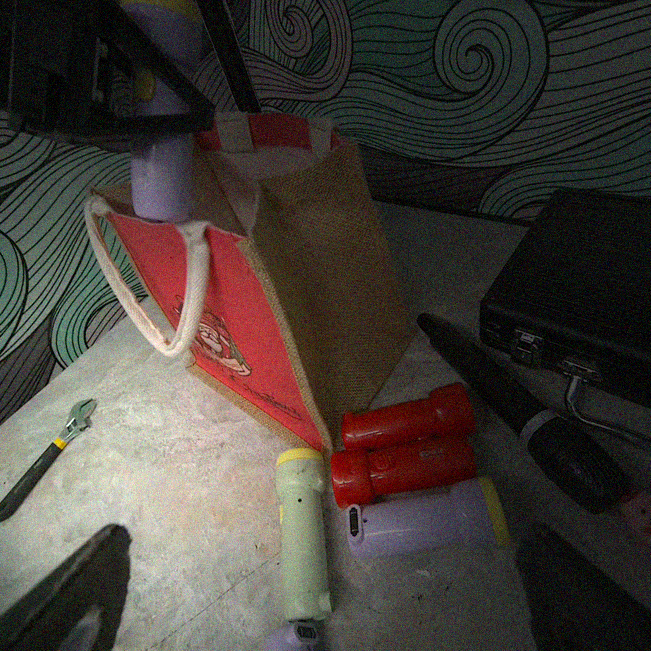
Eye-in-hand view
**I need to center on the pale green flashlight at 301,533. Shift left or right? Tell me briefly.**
Left, judging by the image.

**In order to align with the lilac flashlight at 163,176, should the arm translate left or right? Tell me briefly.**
Left, as far as I can tell.

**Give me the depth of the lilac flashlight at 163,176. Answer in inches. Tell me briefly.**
Depth: 10.4 inches.

